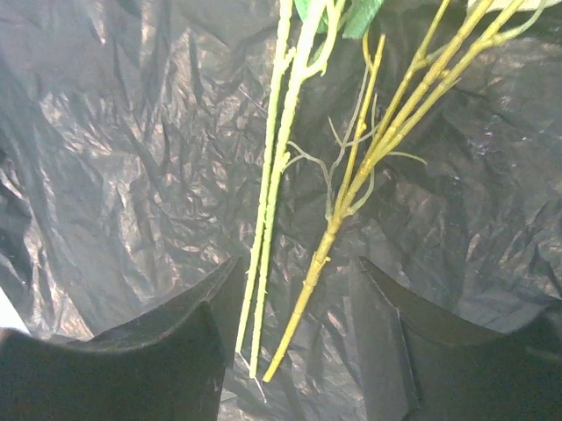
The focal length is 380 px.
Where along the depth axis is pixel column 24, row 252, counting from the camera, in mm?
roughly 361mm
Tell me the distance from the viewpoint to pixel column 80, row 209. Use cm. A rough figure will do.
roughly 31cm
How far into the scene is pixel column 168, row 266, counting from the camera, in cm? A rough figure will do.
roughly 29cm
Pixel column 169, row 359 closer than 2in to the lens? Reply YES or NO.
NO
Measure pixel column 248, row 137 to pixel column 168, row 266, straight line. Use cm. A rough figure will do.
roughly 13cm
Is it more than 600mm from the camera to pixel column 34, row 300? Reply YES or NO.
NO
